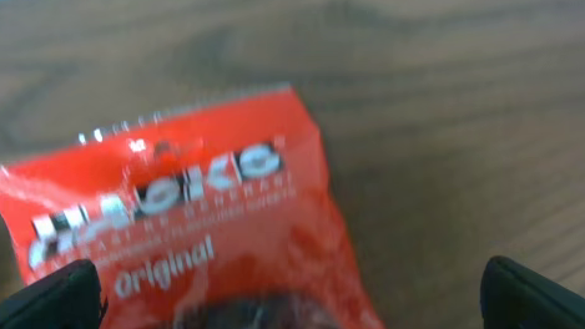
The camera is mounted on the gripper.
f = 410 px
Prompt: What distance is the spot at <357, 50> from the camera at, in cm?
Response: 19.0 cm

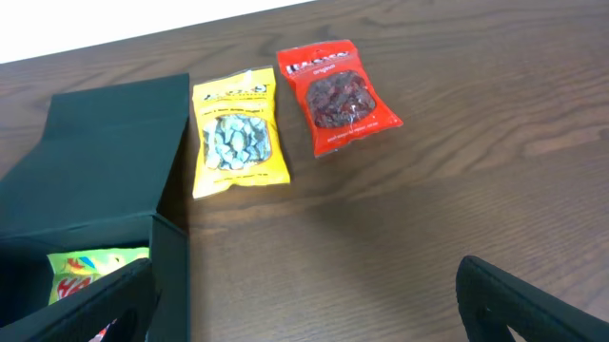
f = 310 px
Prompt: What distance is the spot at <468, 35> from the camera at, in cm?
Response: 46.3 cm

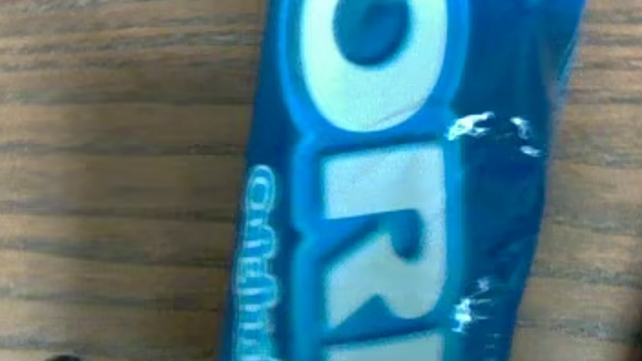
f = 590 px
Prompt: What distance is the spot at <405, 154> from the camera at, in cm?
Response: 7.1 cm

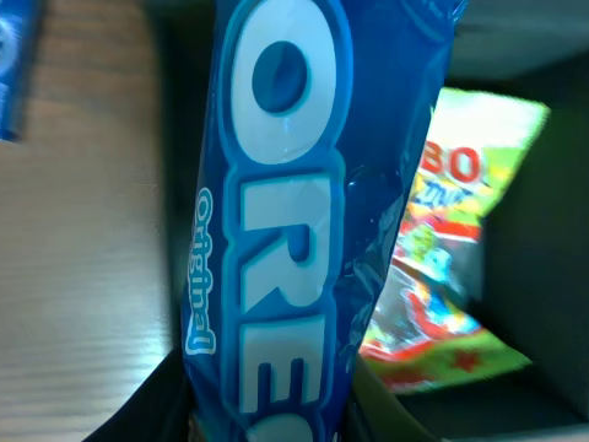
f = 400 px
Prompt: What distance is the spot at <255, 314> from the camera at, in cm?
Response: 6.2 cm

